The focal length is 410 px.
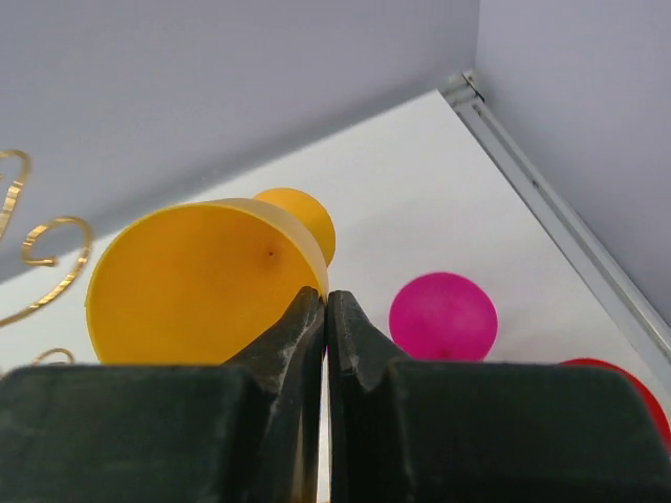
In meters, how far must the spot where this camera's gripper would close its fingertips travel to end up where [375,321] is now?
0.37

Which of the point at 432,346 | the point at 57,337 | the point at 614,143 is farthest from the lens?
the point at 57,337

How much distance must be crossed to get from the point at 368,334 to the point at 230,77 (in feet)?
1.84

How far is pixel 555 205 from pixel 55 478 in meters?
0.61

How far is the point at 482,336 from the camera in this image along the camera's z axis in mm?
317

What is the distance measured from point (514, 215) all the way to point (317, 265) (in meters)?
0.47

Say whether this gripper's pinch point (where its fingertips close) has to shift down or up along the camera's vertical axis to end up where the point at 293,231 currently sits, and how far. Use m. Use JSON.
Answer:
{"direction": "up", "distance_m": 0.025}

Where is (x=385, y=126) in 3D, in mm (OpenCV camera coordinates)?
(84, -195, 659)

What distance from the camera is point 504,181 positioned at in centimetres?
56.4

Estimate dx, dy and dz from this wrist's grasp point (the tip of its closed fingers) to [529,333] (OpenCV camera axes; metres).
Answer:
(0.226, 0.078, 0.313)

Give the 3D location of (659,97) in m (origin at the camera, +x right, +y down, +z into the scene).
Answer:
(0.294, -0.135, 0.366)

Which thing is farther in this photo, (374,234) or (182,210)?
(374,234)

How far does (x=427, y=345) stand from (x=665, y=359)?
0.30 m

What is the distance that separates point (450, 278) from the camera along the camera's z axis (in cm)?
34.3

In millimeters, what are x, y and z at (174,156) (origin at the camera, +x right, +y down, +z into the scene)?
(-253, -147, 656)

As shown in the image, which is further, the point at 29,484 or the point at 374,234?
the point at 374,234

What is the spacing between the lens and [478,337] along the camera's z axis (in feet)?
1.05

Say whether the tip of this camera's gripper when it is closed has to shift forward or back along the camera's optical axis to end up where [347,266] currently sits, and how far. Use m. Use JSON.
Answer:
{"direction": "forward", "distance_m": 0.405}

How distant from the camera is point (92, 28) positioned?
1.530 feet

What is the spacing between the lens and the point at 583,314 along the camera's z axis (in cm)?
45.9

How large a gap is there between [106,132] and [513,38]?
57.6 centimetres

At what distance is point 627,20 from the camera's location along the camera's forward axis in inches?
14.49

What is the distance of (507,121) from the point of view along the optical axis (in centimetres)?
63.5

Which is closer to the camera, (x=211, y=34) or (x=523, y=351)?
(x=523, y=351)

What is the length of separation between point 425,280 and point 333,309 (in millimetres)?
242

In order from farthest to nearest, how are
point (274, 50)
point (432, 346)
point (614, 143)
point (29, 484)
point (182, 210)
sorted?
1. point (274, 50)
2. point (614, 143)
3. point (432, 346)
4. point (182, 210)
5. point (29, 484)

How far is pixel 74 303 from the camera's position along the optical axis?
24.89 inches
